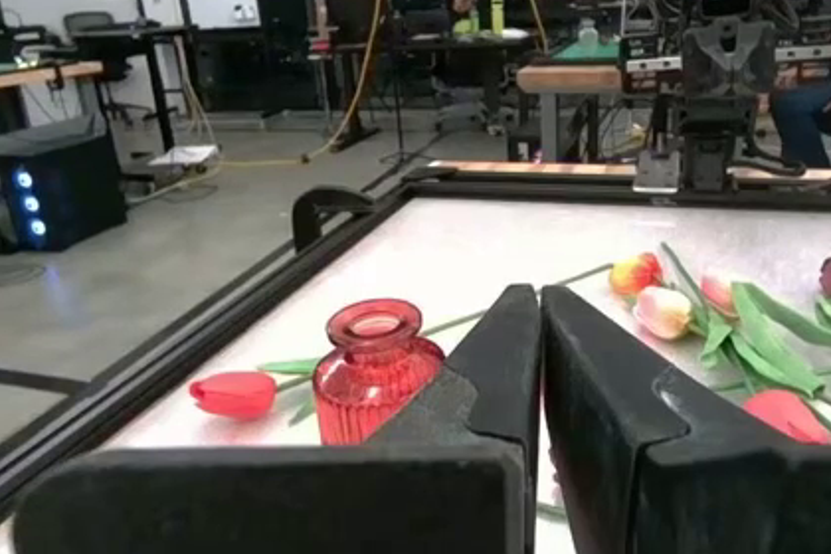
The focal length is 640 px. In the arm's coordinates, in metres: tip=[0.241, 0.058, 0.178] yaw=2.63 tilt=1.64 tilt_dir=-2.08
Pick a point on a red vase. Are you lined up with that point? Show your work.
Red vase: pixel (372, 369)
Spot straight below the gripper: below the image
Gap right in the image ≈ -0.050 m
Gap up in the image ≈ 0.099 m
Image right, in the arm's axes = (cos(yaw), sin(yaw)) = (cos(2.63), sin(2.63)) = (-0.872, 0.490)
Image up, in the arm's axes = (-sin(yaw), cos(yaw)) = (-0.490, -0.872)
Move = gap right × image right + gap up × image up = -0.050 × (-0.872, 0.490) + 0.099 × (-0.490, -0.872) = (-0.005, -0.111) m
Goal = tip + move = (0.241, 0.058) + (-0.005, -0.111) = (0.236, -0.053) m
Distance to move = √((-0.005)² + (-0.111)²) = 0.111 m
Lined up (within 0.02 m)? 0.111 ≥ 0.02, so no
